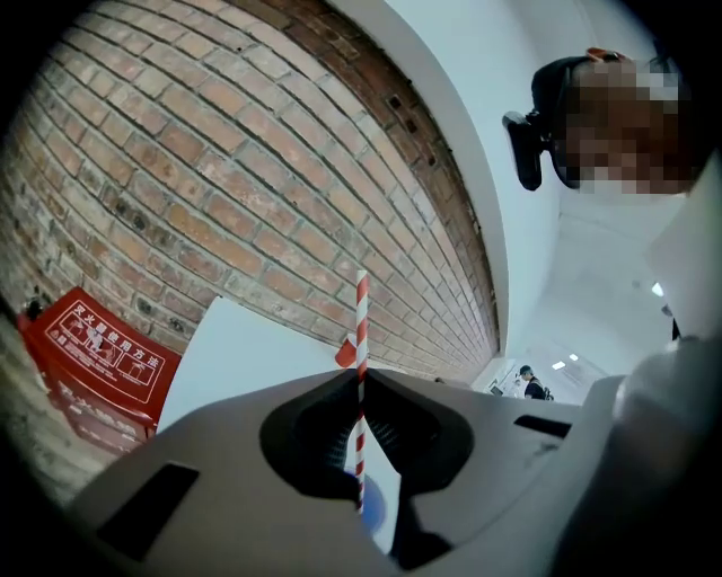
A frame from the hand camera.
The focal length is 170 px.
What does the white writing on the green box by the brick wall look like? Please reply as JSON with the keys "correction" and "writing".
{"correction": "The box by the brick wall is red, not green.", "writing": "Chinese characters"}
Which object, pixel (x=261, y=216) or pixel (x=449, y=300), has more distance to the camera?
pixel (x=449, y=300)
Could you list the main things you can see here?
There is a striped stick like a straw, a gripper with black fingers, a brick wall, a red box with white Chinese writing, a white surface, and people in the background.
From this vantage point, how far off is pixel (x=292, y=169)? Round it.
12in
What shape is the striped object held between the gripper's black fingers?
Long, thin and straight
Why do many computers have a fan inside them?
The fan moves air over the hot parts to keep them from overheating.
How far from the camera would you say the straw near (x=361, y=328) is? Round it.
4in
